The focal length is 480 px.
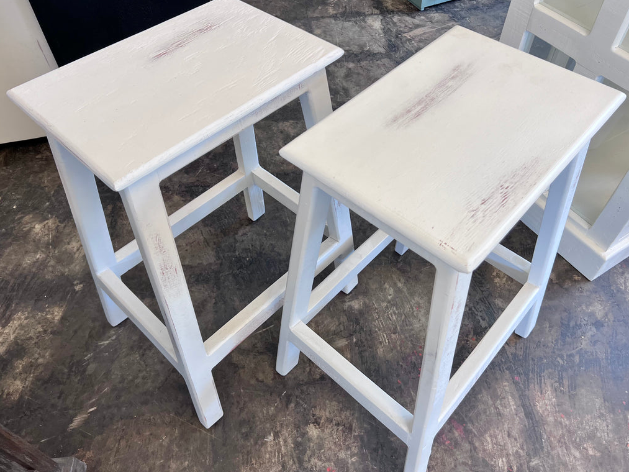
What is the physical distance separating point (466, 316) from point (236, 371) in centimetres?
74

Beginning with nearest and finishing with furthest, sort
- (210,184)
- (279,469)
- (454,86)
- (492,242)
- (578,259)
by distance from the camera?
1. (492,242)
2. (454,86)
3. (279,469)
4. (578,259)
5. (210,184)

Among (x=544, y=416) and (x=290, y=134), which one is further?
(x=290, y=134)

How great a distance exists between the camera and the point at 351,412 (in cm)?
133

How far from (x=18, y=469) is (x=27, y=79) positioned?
1.47m

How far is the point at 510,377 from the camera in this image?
4.56 feet

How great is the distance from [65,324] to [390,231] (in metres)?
1.22

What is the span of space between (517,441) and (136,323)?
1050 millimetres

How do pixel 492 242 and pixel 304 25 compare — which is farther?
pixel 304 25

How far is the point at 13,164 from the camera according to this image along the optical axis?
6.66 ft

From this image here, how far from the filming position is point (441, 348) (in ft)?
2.78

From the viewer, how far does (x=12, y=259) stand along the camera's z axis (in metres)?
1.69

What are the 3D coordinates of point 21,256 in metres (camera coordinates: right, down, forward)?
(-1.03, 0.07, 1.70)

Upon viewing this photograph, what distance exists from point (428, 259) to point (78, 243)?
143 cm

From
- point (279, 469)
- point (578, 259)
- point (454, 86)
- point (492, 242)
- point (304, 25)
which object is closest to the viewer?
point (492, 242)

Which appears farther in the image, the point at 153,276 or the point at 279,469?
the point at 279,469

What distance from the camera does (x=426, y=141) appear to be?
82 centimetres

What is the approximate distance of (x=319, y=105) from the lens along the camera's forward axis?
3.68 ft

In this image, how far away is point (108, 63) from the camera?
1.00 metres

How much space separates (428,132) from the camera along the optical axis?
835mm

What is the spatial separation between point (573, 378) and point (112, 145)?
135 centimetres

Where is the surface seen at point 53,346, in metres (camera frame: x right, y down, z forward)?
(-0.80, 0.34, 1.47)

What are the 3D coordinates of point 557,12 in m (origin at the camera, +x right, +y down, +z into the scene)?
(0.69, -0.63, 1.35)
